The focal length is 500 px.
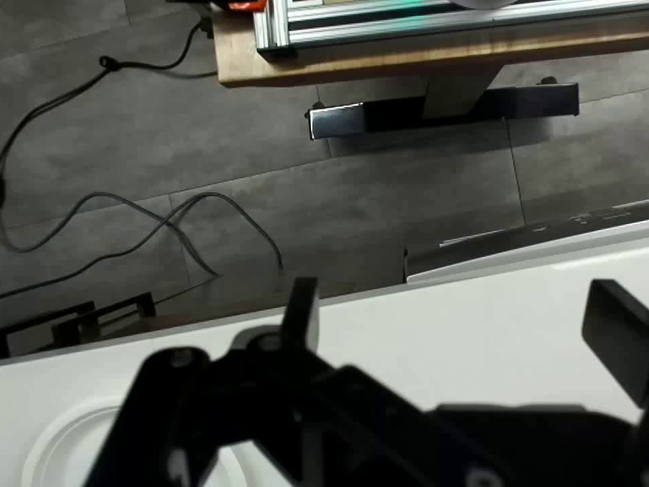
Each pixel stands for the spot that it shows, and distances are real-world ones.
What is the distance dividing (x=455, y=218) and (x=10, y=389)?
1.113 m

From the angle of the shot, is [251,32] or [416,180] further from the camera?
[416,180]

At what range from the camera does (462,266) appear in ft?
1.628

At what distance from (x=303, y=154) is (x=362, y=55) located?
92.9cm

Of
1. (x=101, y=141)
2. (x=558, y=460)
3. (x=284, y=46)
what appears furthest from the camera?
(x=101, y=141)

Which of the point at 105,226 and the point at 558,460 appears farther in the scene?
the point at 105,226

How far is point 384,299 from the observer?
470 mm

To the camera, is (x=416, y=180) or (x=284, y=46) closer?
(x=284, y=46)

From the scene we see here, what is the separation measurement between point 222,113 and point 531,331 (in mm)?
1211

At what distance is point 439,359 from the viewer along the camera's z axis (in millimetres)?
463

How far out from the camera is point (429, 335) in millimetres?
463

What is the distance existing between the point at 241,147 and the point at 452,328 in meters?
1.121

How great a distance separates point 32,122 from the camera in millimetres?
1555

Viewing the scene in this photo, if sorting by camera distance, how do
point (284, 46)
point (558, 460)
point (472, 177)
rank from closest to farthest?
point (558, 460) < point (284, 46) < point (472, 177)

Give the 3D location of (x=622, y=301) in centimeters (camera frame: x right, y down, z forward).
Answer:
(8.3, 1.6, 13.3)

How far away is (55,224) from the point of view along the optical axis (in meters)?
1.571

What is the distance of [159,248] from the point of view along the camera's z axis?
1.521m

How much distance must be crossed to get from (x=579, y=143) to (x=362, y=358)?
1129 mm

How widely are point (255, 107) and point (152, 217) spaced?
449mm

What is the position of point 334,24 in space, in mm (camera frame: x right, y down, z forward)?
(10, -213, 483)

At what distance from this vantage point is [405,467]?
7.1cm

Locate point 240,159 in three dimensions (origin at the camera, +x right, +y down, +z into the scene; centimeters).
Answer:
(-24.3, -24.5, 146.3)

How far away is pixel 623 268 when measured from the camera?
43.6 cm
